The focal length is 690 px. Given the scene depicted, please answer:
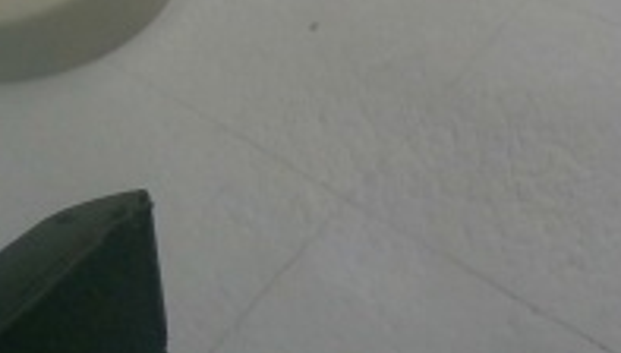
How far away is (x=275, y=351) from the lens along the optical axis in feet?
0.530

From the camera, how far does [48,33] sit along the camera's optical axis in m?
0.219

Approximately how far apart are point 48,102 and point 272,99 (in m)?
0.069

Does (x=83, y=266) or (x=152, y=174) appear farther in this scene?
(x=152, y=174)

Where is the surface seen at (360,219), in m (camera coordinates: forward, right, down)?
(0.177, 0.013, 0.011)

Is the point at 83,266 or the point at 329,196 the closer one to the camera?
the point at 83,266

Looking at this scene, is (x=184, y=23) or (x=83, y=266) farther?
(x=184, y=23)

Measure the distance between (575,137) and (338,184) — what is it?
6.5 centimetres

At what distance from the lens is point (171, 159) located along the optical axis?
201mm

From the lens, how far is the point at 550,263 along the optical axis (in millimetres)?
158

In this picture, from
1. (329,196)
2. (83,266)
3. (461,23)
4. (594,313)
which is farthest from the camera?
(461,23)

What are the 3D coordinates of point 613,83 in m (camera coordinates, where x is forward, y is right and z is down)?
(0.185, 0.086, -0.027)

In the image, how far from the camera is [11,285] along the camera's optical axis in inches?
2.82

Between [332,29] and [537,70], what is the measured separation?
0.066 m

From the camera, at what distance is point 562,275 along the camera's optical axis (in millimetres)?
156

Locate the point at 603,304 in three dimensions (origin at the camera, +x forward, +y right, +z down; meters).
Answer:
(0.150, 0.068, 0.030)

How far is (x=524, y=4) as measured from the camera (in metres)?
0.209

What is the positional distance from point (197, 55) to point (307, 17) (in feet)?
0.120

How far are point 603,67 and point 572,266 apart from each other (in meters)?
0.066

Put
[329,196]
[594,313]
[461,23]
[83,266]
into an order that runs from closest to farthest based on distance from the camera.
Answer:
[83,266] < [594,313] < [329,196] < [461,23]

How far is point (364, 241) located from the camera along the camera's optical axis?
0.567ft

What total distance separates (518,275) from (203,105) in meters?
0.105

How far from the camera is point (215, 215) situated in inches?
7.35
